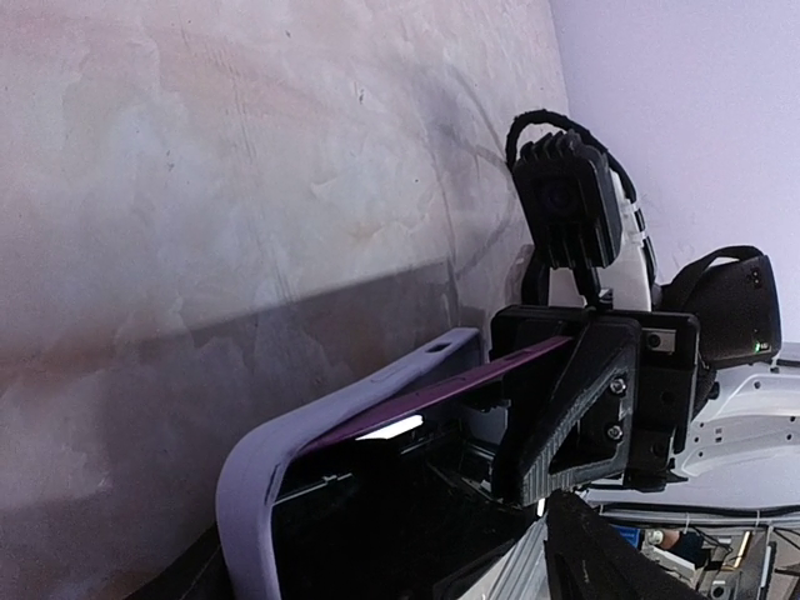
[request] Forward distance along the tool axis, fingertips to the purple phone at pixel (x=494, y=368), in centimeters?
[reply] 4.1 cm
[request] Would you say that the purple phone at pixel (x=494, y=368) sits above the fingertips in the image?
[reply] yes
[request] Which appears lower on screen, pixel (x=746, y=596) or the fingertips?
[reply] pixel (x=746, y=596)
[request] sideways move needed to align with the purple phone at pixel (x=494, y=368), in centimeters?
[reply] right 2.6 cm
